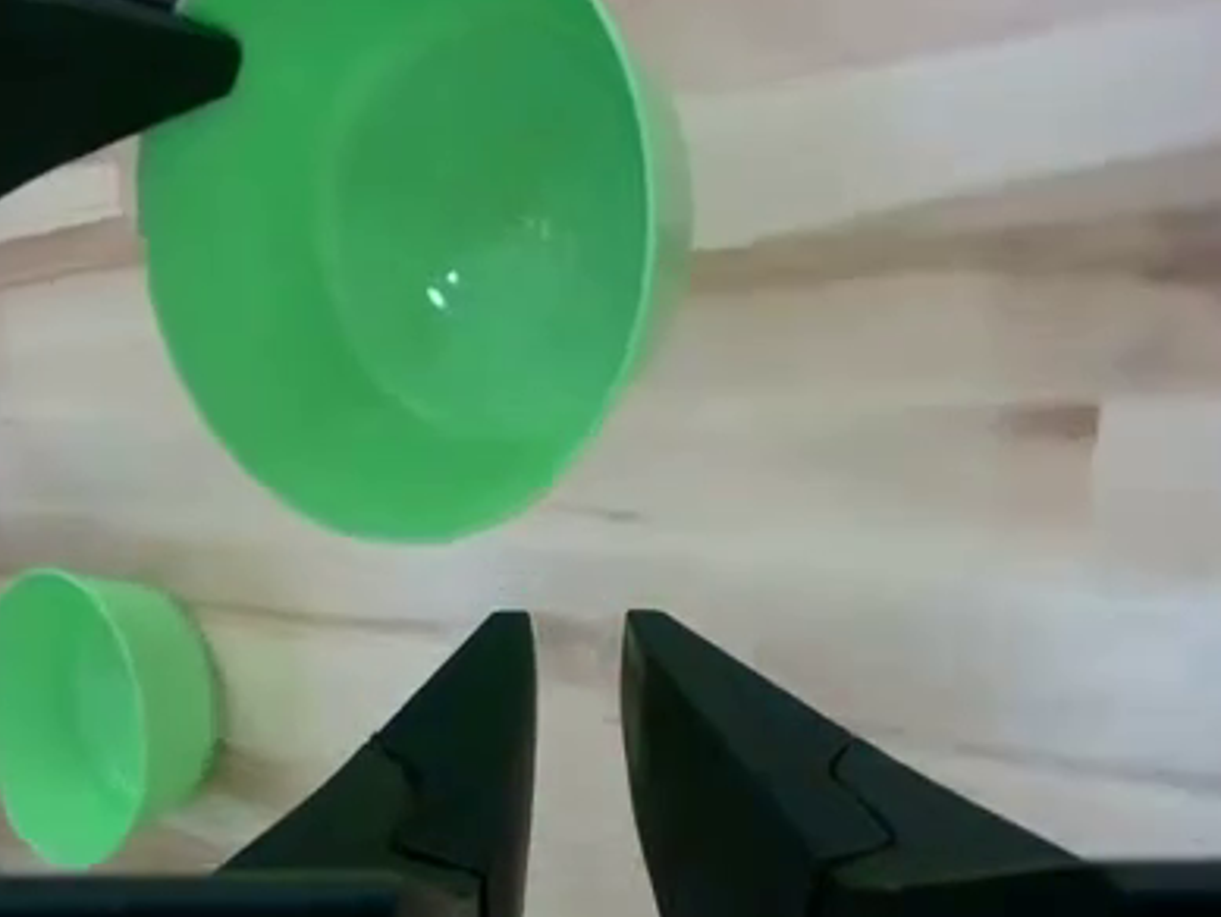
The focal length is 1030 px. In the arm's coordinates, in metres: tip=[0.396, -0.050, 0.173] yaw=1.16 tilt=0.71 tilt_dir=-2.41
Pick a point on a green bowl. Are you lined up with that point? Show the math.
Green bowl: at (95, 723)
Going straight down, the gripper lands at: (1000, 519)
Gap right in the picture ≈ -0.356 m
Gap up in the picture ≈ -0.114 m
Picture right, in the arm's axes = (cos(yaw), sin(yaw)) = (cos(1.16), sin(1.16)) = (0.399, 0.917)
Picture up, in the arm's axes = (-sin(yaw), cos(yaw)) = (-0.917, 0.399)
Move = gap right · picture right + gap up · picture up = -0.356 · (0.399, 0.917) + (-0.114) · (-0.917, 0.399) = (-0.038, -0.372) m
Goal = tip + move = (0.396, -0.050) + (-0.038, -0.372) = (0.358, -0.422) m
Length of the move = √((-0.038)² + (-0.372)²) = 0.374 m
Lined up (within 0.02 m)? 0.374 ≥ 0.02, so no
